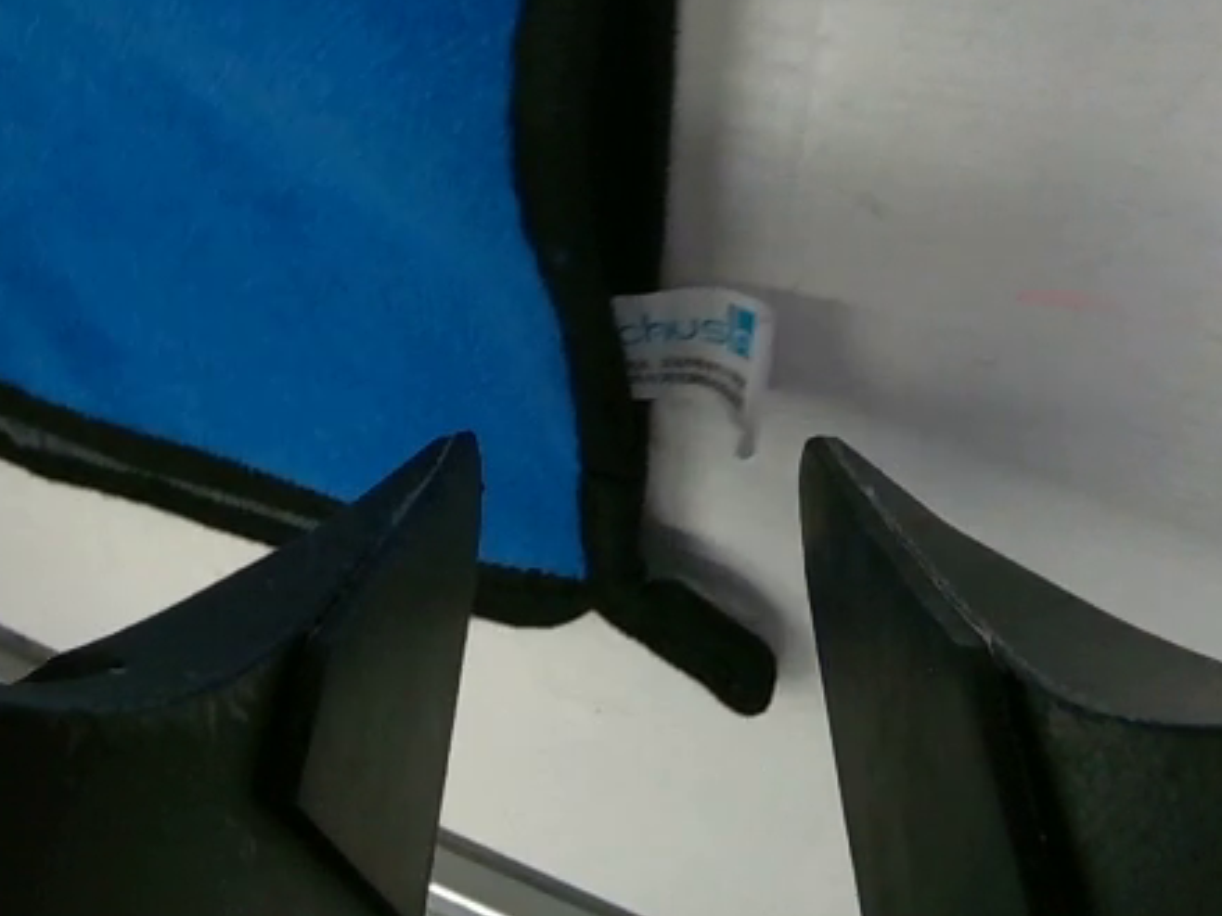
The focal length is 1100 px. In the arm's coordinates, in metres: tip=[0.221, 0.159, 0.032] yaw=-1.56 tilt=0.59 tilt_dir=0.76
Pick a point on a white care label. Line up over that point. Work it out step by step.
White care label: at (697, 341)
Spot straight below the gripper: (695, 394)
Offset right in the image ≈ 0.000 m
Offset up in the image ≈ 0.009 m
Image right, in the arm's axes = (cos(yaw), sin(yaw)) = (cos(-1.56), sin(-1.56)) = (0.011, -1.000)
Image up, in the arm's axes = (-sin(yaw), cos(yaw)) = (1.000, 0.011)
Move = offset right * image right + offset up * image up = 0.000 * (0.011, -1.000) + 0.009 * (1.000, 0.011) = (0.009, 0.000) m
Goal = tip + move = (0.221, 0.159) + (0.009, 0.000) = (0.230, 0.159) m
Length of the move = sqrt(0.009^2 + 0.000^2) = 0.009 m
Lined up to begin with (within 0.02 m)? 0.009 < 0.02, so yes
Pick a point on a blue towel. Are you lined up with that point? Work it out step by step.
Blue towel: at (201, 129)
Spot straight below the gripper: (695, 394)
Offset right in the image ≈ -0.084 m
Offset up in the image ≈ 0.033 m
Image right, in the arm's axes = (cos(yaw), sin(yaw)) = (cos(-1.56), sin(-1.56)) = (0.011, -1.000)
Image up, in the arm's axes = (-sin(yaw), cos(yaw)) = (1.000, 0.011)
Move = offset right * image right + offset up * image up = -0.084 * (0.011, -1.000) + 0.033 * (1.000, 0.011) = (0.032, 0.084) m
Goal = tip + move = (0.221, 0.159) + (0.032, 0.084) = (0.253, 0.243) m
Length of the move = sqrt(0.032^2 + 0.084^2) = 0.090 m
Lined up (within 0.02 m)? 0.090 >= 0.02, so no
